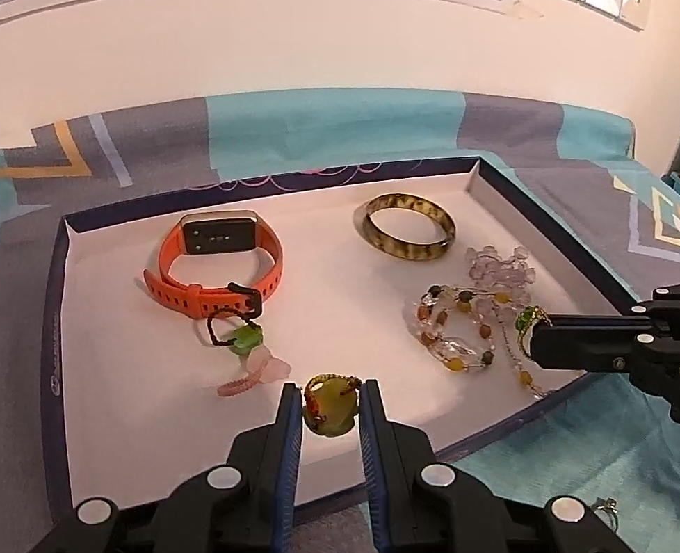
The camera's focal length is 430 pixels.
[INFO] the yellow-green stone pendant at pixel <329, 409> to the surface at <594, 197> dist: 0.376 meters
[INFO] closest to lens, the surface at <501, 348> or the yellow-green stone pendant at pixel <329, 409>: the yellow-green stone pendant at pixel <329, 409>
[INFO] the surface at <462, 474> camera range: 0.078 meters
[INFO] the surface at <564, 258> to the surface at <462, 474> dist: 0.225 meters
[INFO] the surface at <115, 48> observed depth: 0.259 meters
